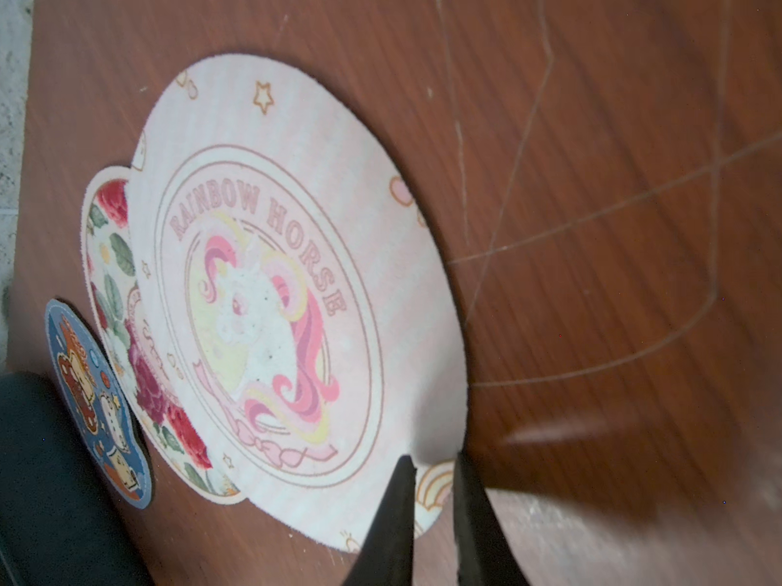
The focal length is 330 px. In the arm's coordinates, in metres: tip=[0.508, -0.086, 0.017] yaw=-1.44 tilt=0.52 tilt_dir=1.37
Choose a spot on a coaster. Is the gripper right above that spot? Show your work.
Coaster: pixel (95, 399)
Spot straight below the gripper: (442, 470)
Offset right in the image ≈ -0.332 m
Offset up in the image ≈ -0.093 m (as if seen from straight overhead; perspective puts the point's pixel above the landing spot)
Image right, in the arm's axes = (cos(yaw), sin(yaw)) = (cos(-1.44), sin(-1.44)) = (0.130, -0.991)
Image up, in the arm's axes = (-sin(yaw), cos(yaw)) = (0.991, 0.130)
Move = offset right × image right + offset up × image up = -0.332 × (0.130, -0.991) + (-0.093) × (0.991, 0.130) = (-0.135, 0.317) m
Goal = tip + move = (0.508, -0.086) + (-0.135, 0.317) = (0.373, 0.231) m
Distance to move = √((-0.135)² + 0.317²) = 0.345 m
Lined up (within 0.02 m)? 0.345 ≥ 0.02, so no
